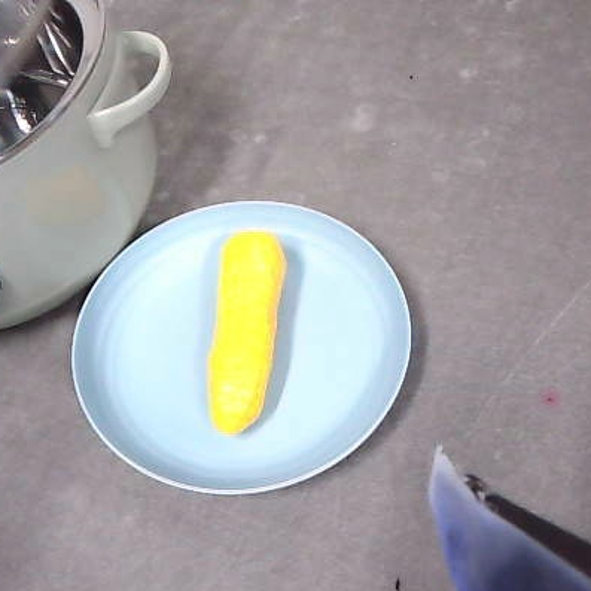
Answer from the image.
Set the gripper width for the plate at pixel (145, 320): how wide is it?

Approximately 0.197 m.

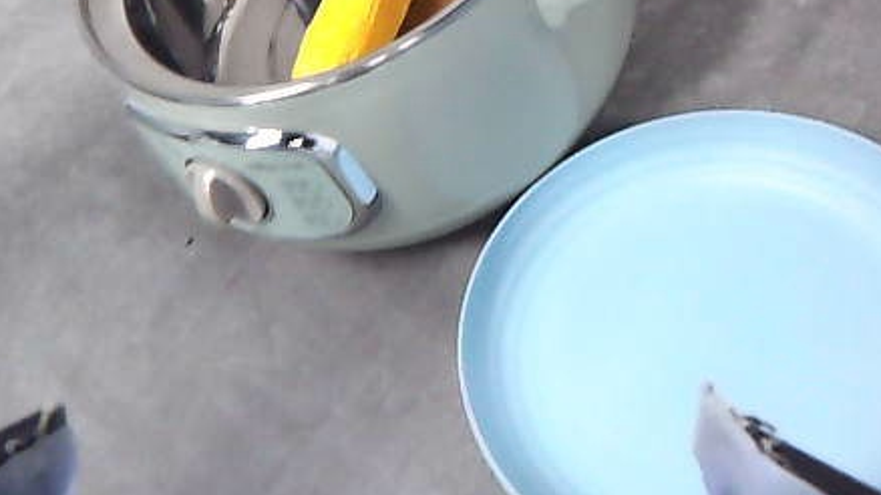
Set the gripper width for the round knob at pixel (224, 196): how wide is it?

Approximately 0.037 m.

